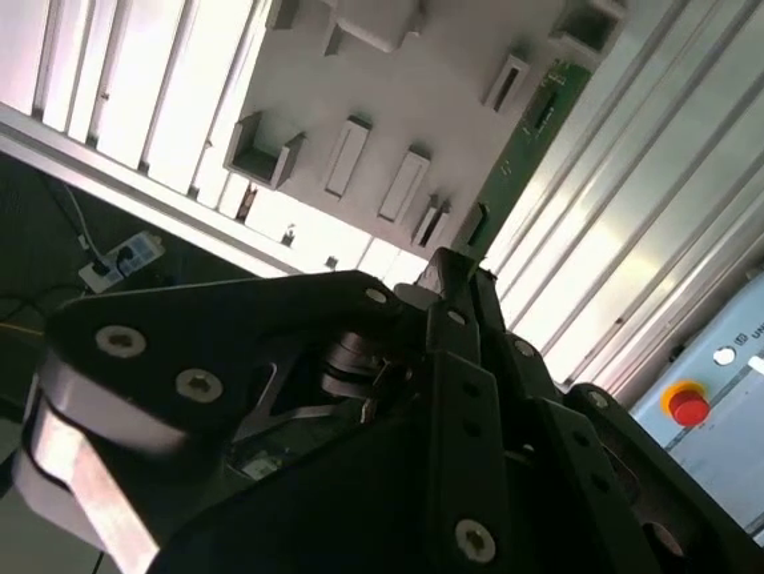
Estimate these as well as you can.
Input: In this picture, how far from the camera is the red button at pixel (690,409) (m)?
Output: 0.422 m, roughly.
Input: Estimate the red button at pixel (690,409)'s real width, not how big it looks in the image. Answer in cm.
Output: 2.9 cm
